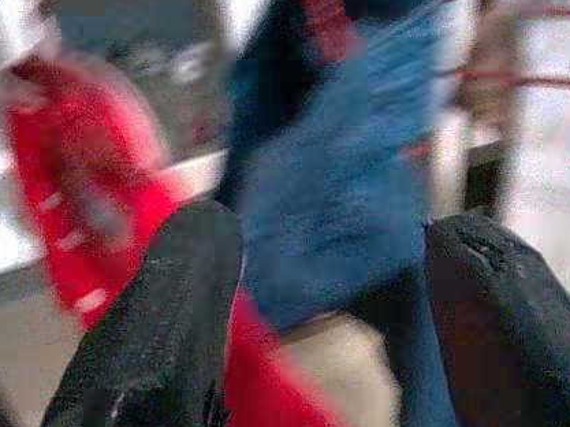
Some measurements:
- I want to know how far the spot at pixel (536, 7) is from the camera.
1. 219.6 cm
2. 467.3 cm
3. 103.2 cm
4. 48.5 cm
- 4. 48.5 cm
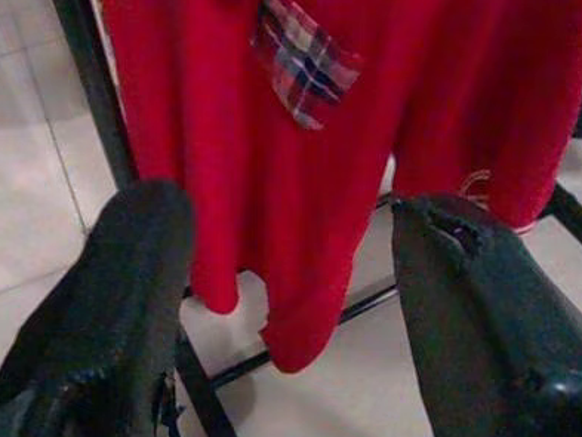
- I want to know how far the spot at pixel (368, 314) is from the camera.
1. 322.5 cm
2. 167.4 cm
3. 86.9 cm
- 3. 86.9 cm
